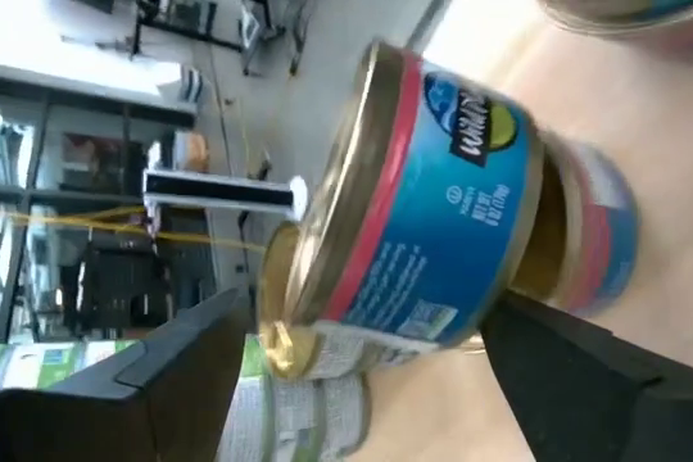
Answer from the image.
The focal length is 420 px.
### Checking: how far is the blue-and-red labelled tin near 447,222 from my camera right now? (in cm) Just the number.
8

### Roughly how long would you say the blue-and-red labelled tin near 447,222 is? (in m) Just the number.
0.06

